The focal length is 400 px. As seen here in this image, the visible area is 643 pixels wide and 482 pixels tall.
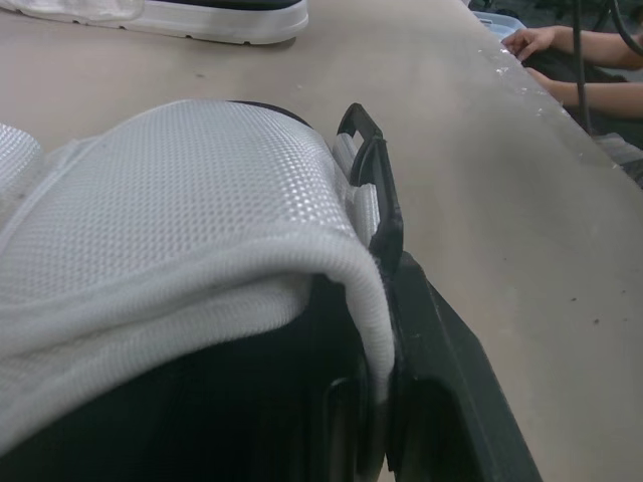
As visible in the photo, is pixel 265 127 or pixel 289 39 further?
pixel 289 39

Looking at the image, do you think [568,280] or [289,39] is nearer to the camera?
[568,280]

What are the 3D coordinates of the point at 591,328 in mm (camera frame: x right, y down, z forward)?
(90, 30, 131)

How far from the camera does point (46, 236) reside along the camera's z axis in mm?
67

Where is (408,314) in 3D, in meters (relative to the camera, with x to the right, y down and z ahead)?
(0.014, 0.012, 0.063)

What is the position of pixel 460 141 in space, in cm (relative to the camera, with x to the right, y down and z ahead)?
(7.6, -5.5, 21.6)

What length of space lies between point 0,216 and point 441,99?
0.797 ft

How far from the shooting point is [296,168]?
6.9 cm

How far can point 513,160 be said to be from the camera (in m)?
0.209

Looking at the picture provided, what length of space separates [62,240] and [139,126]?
43 mm

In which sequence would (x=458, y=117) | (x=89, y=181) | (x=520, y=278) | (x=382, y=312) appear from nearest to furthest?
1. (x=382, y=312)
2. (x=89, y=181)
3. (x=520, y=278)
4. (x=458, y=117)

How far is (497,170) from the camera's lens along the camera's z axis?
19.9cm

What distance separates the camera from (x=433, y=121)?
230mm

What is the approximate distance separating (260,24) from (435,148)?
0.167 m

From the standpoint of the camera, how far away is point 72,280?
0.197 ft

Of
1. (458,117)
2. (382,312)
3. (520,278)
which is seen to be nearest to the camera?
(382,312)

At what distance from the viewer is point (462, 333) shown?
6.3 cm

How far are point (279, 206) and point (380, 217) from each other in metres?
0.022

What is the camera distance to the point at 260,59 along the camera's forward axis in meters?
0.272

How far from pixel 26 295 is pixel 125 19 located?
28.4cm

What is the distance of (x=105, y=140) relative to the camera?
0.099m

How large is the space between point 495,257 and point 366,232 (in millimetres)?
98

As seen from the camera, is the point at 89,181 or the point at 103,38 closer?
the point at 89,181
